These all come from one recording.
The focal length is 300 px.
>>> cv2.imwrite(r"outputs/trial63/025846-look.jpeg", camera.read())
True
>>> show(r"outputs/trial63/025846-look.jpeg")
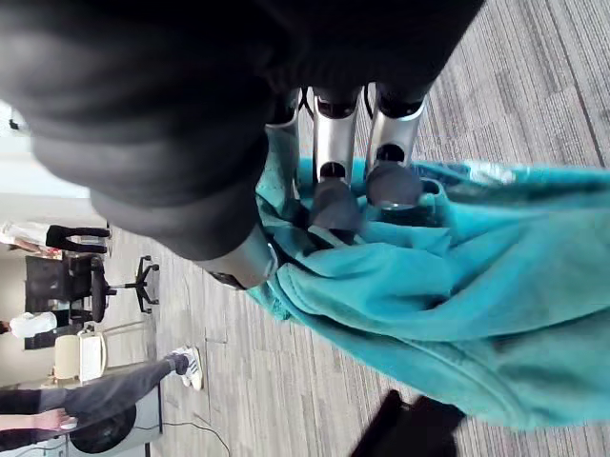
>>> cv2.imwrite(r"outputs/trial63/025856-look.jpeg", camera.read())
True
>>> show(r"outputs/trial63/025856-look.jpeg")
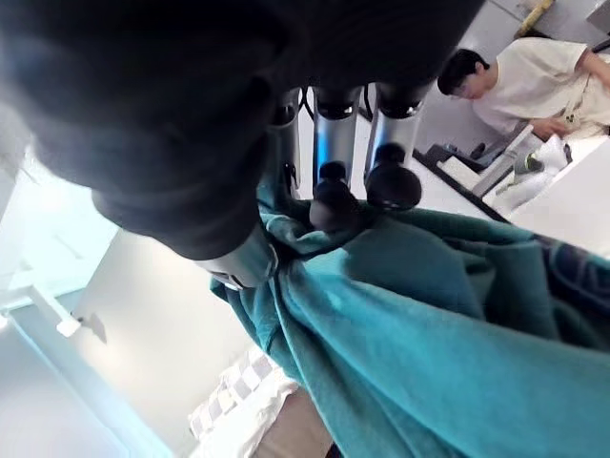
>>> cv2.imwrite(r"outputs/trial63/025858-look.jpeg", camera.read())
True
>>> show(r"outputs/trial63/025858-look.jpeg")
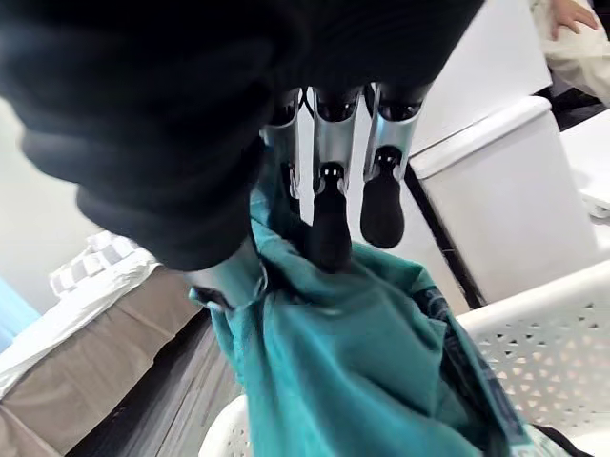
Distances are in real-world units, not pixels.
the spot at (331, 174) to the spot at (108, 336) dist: 1.143m
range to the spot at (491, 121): 0.349m
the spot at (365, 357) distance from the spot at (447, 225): 0.355m
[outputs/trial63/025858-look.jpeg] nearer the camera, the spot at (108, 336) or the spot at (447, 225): the spot at (447, 225)
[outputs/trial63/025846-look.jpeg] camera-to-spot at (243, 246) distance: 0.089m
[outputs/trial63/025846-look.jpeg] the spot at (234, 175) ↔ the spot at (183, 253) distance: 0.030m
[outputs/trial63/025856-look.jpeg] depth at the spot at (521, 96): 1.020m
